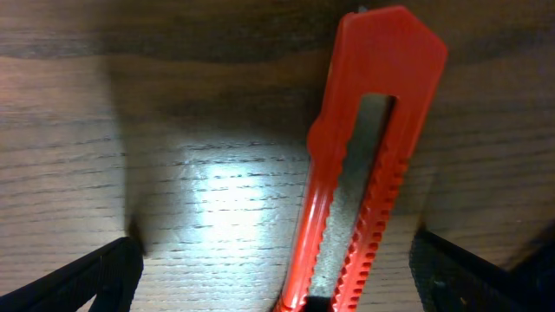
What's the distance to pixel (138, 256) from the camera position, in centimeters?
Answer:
Approx. 9.3 centimeters.
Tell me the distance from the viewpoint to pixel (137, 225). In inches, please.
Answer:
Approx. 3.8 inches.
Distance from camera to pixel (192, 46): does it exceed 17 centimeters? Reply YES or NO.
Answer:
NO.
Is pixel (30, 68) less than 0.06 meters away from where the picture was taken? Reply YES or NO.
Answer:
NO.
